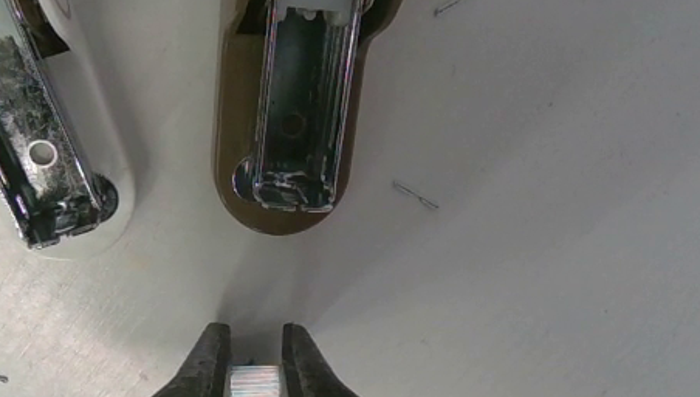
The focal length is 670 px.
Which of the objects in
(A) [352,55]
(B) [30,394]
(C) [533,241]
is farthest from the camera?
(C) [533,241]

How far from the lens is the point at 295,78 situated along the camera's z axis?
11.7 cm

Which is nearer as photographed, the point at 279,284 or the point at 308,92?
the point at 308,92

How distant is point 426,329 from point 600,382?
5.4 centimetres

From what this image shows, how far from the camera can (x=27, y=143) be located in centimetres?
10.9

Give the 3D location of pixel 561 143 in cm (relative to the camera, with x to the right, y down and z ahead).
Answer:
(4.6, -1.2, 15.6)

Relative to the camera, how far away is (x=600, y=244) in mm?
168

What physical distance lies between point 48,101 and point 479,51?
86 millimetres

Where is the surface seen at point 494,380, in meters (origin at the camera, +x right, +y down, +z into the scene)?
(0.036, 0.046, 0.172)

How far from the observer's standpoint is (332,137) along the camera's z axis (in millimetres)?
123

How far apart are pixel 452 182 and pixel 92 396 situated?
0.094 meters

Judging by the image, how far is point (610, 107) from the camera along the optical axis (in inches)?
6.17

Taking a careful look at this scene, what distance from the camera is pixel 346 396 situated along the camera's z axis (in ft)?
0.324

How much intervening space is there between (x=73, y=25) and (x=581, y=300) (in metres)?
0.132

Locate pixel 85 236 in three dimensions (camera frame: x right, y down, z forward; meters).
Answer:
(-0.054, 0.008, 0.131)

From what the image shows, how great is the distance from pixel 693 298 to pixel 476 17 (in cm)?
9.6

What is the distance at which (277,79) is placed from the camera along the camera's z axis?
0.116 m

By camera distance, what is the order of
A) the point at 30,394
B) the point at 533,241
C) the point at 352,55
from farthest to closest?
the point at 533,241
the point at 30,394
the point at 352,55

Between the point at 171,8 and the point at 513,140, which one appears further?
the point at 513,140

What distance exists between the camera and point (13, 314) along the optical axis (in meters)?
0.131

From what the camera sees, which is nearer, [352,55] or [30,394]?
[352,55]

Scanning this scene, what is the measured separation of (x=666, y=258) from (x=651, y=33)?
2.19 inches

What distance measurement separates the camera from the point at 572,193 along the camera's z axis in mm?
161
